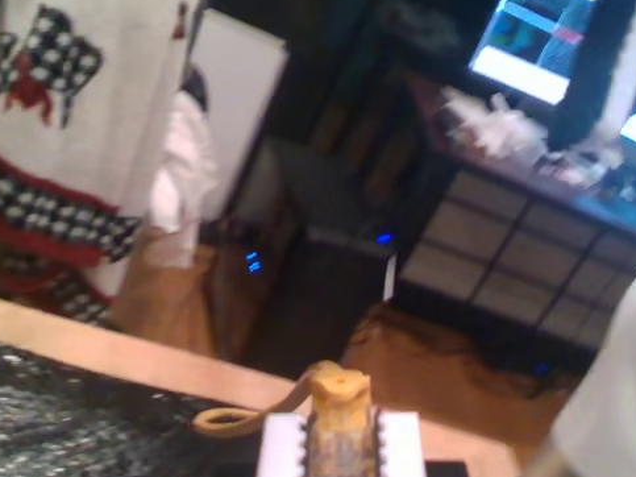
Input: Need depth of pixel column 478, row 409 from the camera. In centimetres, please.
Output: 264.2 centimetres.
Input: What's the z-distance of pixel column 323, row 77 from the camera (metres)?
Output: 2.647 metres.
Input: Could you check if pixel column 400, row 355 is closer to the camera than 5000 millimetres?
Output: Yes.
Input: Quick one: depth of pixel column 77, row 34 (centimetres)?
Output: 103.8 centimetres.
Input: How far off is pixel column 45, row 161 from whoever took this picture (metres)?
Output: 1.079 metres.
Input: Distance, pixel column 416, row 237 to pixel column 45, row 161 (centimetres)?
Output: 192.4 centimetres.
